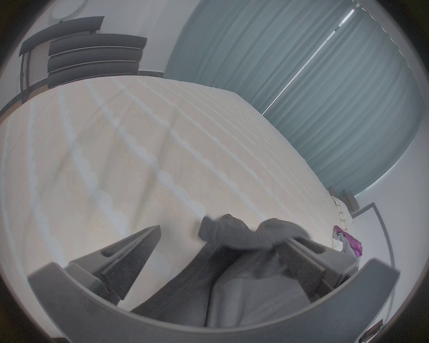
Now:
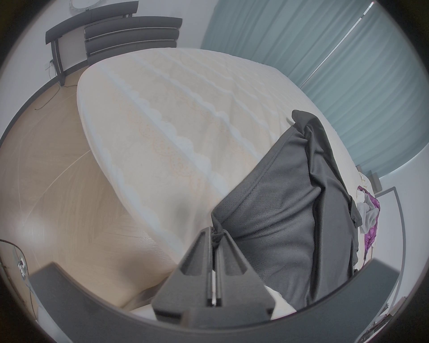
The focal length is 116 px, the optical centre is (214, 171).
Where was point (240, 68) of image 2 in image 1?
[142, 98]
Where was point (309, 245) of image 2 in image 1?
out of view
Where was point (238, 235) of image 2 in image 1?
out of view
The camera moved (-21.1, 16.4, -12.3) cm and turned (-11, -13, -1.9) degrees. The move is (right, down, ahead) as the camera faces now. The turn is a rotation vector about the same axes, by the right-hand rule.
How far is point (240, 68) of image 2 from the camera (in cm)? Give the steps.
In image 1: (142, 98)
Lens distortion: too large to triangulate
Depth ≈ 33.2 cm
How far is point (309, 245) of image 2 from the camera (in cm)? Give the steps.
In image 1: out of view, so can't triangulate
Depth ≈ 13.2 cm
